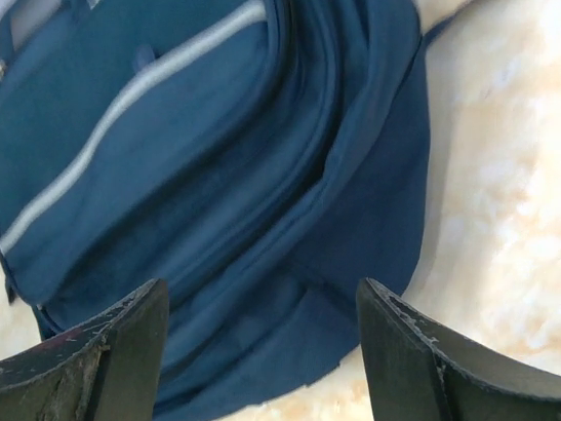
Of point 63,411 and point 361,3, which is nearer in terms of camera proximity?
point 63,411

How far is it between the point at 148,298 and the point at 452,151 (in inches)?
8.20

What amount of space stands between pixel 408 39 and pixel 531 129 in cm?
8.8

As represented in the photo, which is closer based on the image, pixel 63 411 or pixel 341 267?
pixel 63 411

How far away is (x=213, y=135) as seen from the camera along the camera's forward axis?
0.19 meters

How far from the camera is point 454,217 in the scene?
254mm

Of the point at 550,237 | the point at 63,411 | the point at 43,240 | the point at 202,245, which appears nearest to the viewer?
the point at 63,411

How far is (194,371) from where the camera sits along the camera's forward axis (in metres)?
0.23

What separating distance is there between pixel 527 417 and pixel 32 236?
277 mm

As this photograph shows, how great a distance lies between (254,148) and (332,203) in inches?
1.83

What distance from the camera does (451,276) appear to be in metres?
0.25

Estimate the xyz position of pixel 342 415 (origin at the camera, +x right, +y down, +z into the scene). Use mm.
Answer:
(36, 122, 258)

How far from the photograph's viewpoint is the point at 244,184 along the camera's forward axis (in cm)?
20.4

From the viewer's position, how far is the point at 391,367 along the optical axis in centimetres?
10.7

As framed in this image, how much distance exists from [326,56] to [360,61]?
17mm

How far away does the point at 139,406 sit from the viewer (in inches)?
4.35

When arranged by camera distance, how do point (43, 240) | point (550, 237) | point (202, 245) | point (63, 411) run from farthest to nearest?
1. point (43, 240)
2. point (550, 237)
3. point (202, 245)
4. point (63, 411)

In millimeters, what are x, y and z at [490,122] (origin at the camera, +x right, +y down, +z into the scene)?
(121, -50, 258)

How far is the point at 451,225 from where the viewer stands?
0.833ft

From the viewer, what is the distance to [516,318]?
0.743 ft

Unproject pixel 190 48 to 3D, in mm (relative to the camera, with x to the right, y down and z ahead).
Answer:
(-43, -76, 211)

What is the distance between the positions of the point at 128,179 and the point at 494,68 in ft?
0.71
